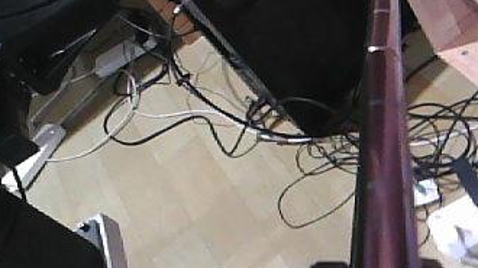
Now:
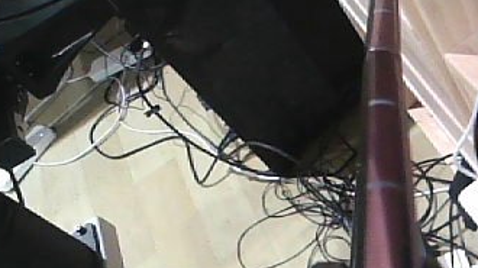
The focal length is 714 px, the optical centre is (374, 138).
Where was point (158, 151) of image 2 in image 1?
[179, 132]
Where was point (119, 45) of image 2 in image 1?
[123, 39]
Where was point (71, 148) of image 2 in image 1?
[85, 141]
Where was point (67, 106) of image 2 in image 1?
[74, 103]
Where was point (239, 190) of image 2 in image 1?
[271, 156]
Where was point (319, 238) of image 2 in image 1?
hidden
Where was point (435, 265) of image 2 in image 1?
on the gripper
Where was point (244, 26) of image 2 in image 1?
out of view
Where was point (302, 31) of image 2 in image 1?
out of view
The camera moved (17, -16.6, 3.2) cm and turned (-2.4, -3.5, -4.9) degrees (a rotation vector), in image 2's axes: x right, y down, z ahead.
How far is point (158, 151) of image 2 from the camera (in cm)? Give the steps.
In image 1: (179, 132)
Lens distortion: small
With the camera's turn undone = (179, 132) rotated by (2.4, 3.5, 4.9) degrees = (227, 88)
Shift in x = 227 - 158 = 69 px
Pixels from centre = 227 - 374 = -147 px
Depth = (focal length · move right - pixels from centre · move ahead) / shift = (714 · 17 - (-147) · 3.2) / 69 = (12138 - (-470.4)) / 69 = 12608.4 / 69 = 182.7 cm
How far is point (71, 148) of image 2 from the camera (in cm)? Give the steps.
In image 1: (85, 141)
Lens distortion: small
With the camera's turn undone = (85, 141) rotated by (2.4, 3.5, 4.9) degrees = (136, 89)
Shift in x = 136 - 71 = 65 px
Pixels from centre = 136 - 374 = -238 px
Depth = (focal length · move right - pixels from centre · move ahead) / shift = (714 · 17 - (-238) · 3.2) / 65 = (12138 - (-761.6)) / 65 = 12899.6 / 65 = 198.5 cm
